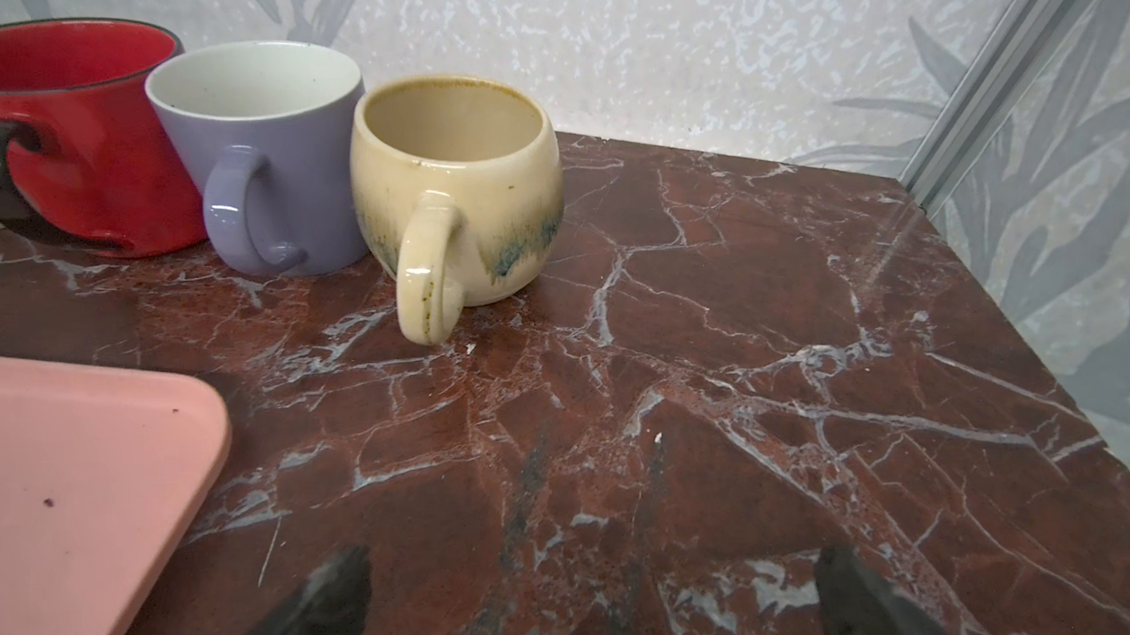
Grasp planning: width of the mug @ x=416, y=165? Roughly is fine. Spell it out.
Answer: ninety-three millimetres
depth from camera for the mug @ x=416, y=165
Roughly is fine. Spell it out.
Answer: one hundred seventy-eight millimetres
